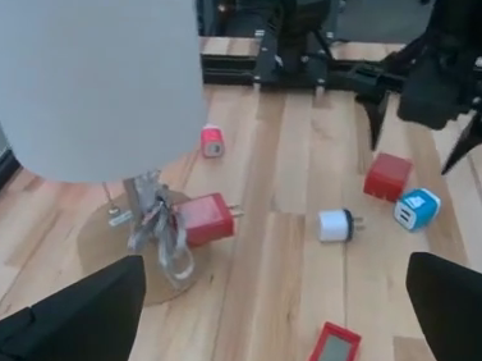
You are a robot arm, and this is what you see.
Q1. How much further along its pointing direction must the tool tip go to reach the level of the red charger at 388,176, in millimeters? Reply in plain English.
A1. 396 millimetres ahead.

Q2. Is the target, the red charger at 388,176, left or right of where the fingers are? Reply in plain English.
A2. Right, I think.

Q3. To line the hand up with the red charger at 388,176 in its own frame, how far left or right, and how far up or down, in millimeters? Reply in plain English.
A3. Move the gripper 166 millimetres to the right and 91 millimetres down.

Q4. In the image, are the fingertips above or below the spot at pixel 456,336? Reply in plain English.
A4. The fingertips appear above the spot at pixel 456,336 in the image.

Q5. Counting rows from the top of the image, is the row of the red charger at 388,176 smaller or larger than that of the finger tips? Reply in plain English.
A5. The row number is smaller for the red charger at 388,176.

